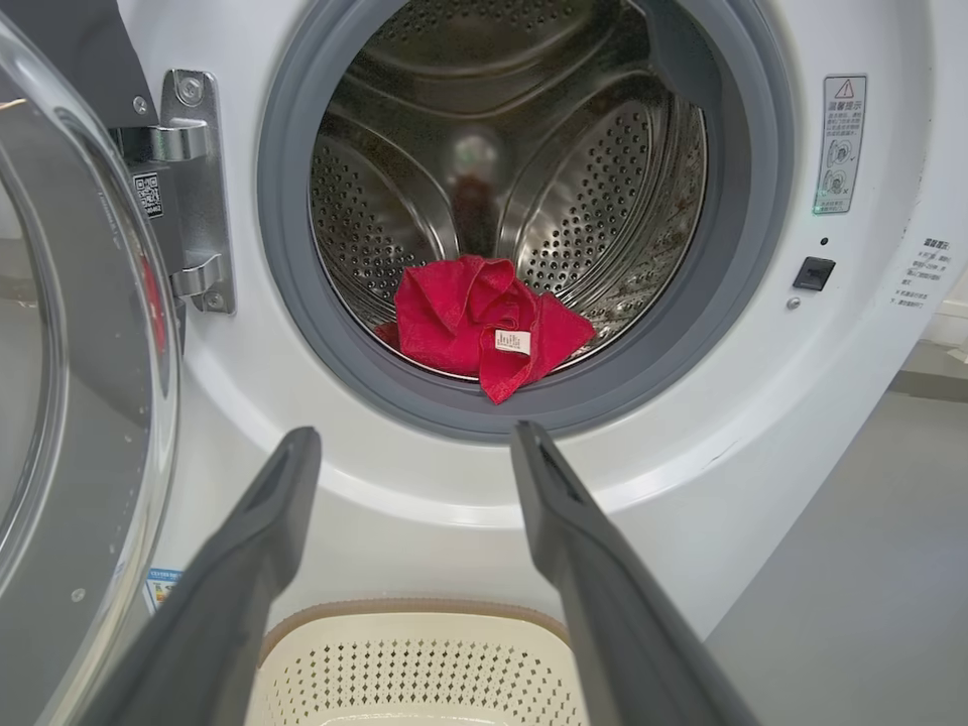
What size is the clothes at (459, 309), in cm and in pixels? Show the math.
Real size ≈ 15.5 cm
Edge pixels: (402, 279), (561, 362)
Size in the image = √((561 - 402)² + (362 - 279)²) = 179 px
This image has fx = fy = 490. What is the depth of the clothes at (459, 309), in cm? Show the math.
Depth = focal length · real size / size in the image = 490 · 15.5 / 179 = 42.4 cm
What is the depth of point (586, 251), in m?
0.594
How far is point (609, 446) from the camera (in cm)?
37.8
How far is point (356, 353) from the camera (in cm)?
33.4
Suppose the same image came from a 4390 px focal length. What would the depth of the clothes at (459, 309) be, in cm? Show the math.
Depth = focal length · real size / size in the image = 4390 · 15.5 / 179 = 380.1 cm
